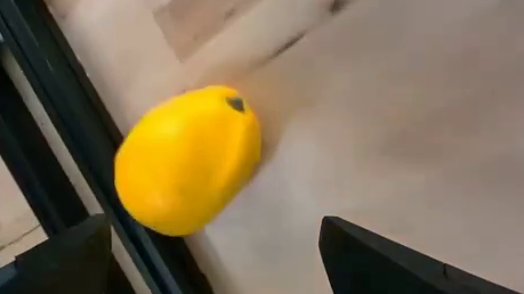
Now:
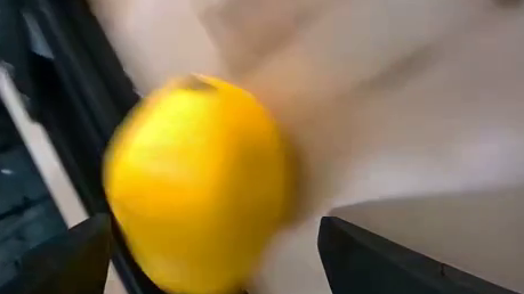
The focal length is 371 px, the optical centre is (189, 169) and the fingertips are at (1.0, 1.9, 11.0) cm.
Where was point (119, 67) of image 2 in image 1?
[72, 54]
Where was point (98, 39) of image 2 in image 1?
[57, 27]
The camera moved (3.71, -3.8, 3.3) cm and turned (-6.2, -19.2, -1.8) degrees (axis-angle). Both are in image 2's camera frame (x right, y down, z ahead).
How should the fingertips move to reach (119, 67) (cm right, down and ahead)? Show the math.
Same point in image 1: (72, 54)
Lens distortion: small
Corrected for the turn = (72, 54) rotated by (6.2, 19.2, 1.8) degrees = (202, 13)
Shift in x = 202 - 119 = 83 px
Pixels from centre = 202 - 189 = 13 px
Depth = (focal length * move right - pixels from centre * move ahead) / shift = (371 * 3.71 - 13 * 3.3) / 83 = (1376.41 - 42.9) / 83 = 1333.51 / 83 = 16.1 cm
Right of the camera = (x - centre x) * depth / focal length = (119 - 189) * 16.1 / 371 = -3.0 cm
Down from the camera = (y - centre y) * depth / focal length = (67 - 169) * 16.1 / 371 = -4.4 cm
Offset = (right, down, depth) - fingertips = (-3.0, -4.4, 16.1) - (1.0, 1.9, 11.0) = (-4.0, -6.3, 5.1) cm
Between the fingers? no
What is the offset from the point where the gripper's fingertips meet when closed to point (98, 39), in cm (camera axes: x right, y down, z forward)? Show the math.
Same point in image 1: (57, 27)
Lens distortion: small
Corrected for the turn = (57, 27) rotated by (6.2, 19.2, 1.8) degrees = (189, -14)
Shift in x = 189 - 98 = 91 px
Pixels from centre = 189 - 189 = 0 px
Depth = (focal length * move right - pixels from centre * move ahead) / shift = (371 * 3.71 - 0 * 3.3) / 91 = (1376.41 - 0) / 91 = 1376.41 / 91 = 15.1 cm
Right of the camera = (x - centre x) * depth / focal length = (98 - 189) * 15.1 / 371 = -3.7 cm
Down from the camera = (y - centre y) * depth / focal length = (39 - 169) * 15.1 / 371 = -5.3 cm
Offset = (right, down, depth) - fingertips = (-3.7, -5.3, 15.1) - (1.0, 1.9, 11.0) = (-4.7, -7.2, 4.1) cm
Between the fingers? no
